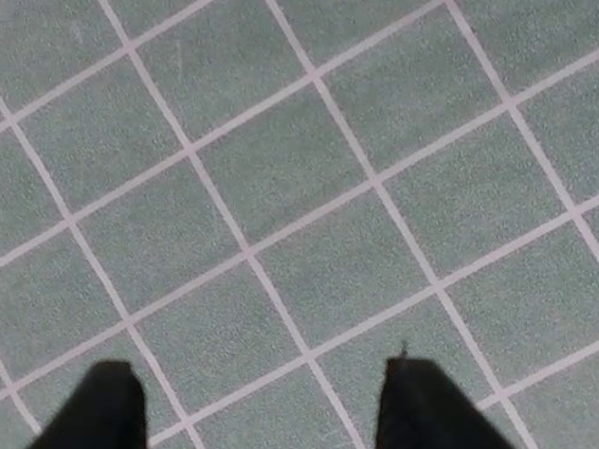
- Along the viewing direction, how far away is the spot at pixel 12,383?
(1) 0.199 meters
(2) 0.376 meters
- (2) 0.376 meters
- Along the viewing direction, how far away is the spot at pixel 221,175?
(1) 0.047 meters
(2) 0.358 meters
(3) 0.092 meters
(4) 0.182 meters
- (2) 0.358 meters
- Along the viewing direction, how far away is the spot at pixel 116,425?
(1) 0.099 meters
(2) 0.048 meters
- (1) 0.099 meters
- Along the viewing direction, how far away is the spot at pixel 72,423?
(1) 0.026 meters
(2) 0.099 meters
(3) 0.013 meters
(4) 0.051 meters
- (2) 0.099 meters
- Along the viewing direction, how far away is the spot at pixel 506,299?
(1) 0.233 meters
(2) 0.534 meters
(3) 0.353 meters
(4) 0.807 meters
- (3) 0.353 meters
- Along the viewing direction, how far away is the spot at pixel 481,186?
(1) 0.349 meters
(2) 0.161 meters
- (1) 0.349 meters
